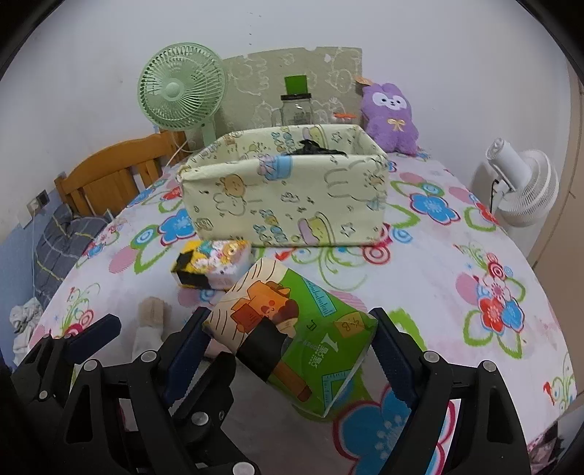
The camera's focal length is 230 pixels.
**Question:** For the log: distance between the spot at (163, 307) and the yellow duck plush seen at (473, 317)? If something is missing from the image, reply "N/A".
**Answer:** N/A

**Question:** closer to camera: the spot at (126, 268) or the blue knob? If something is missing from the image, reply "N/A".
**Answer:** N/A

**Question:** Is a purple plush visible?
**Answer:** Yes

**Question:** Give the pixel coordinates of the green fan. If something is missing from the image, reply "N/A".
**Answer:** (181, 91)

